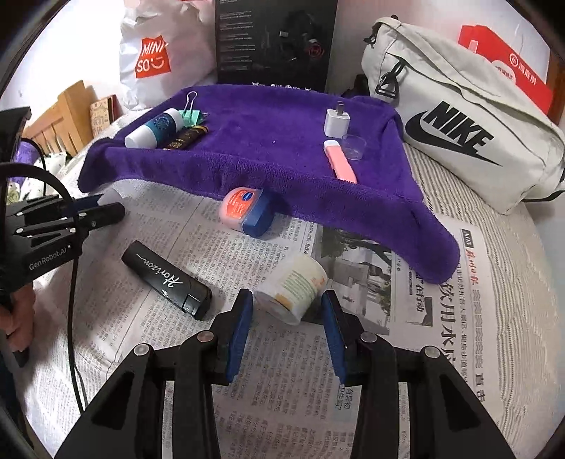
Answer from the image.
Q1. Is the dark gold-lettered tin at (185, 138) nearer to the point the photo was taken from than the blue lid at (259, 216)?
A1. no

Q2. Is the white wall charger cube at (335, 122) nearer to the point the photo was taken from than the purple towel-lined tray at (283, 117)?
A2. yes

Q3. Is the mint-green binder clip at (191, 115) nearer to the point the photo was taken from than the green-and-orange label at (291, 288)?
A3. no

Q4. Is the newspaper at (306, 370) nearer to the point the photo was taken from than the spot at pixel (459, 245)?
A4. yes

Q5. Is the spot at pixel (233, 205) nearer to the point the photo was taken from than the spot at pixel (219, 390)?
A5. no

Q6. Is the spot at pixel (393, 171) nearer to the point the photo was taken from than the spot at pixel (425, 241)?
A6. no

Q7. Need the closer of the spot at pixel (208, 282) and the spot at pixel (127, 222) to the camera.
A7. spot at pixel (208, 282)

